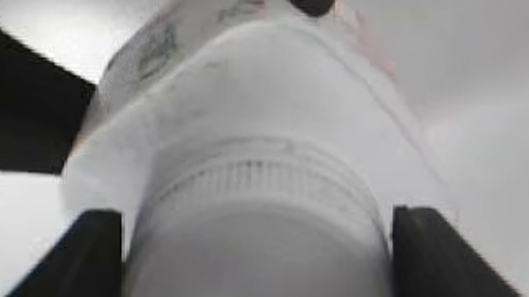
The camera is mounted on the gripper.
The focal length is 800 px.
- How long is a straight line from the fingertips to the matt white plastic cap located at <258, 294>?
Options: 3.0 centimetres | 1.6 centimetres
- 1.6 centimetres
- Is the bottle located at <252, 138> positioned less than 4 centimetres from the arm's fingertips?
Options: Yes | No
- Yes
